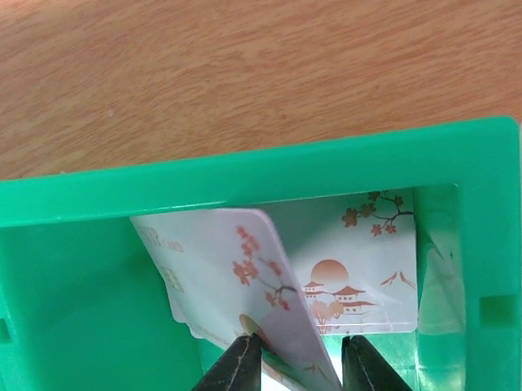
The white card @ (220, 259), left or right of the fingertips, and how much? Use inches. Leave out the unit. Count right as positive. -0.8
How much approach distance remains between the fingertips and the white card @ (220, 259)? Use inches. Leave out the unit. 0.4
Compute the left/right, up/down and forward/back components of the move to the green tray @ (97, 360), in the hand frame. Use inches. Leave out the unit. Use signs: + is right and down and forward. -2.3, 0.4, 0.3
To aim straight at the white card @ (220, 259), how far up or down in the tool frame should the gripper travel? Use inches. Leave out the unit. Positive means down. -0.9
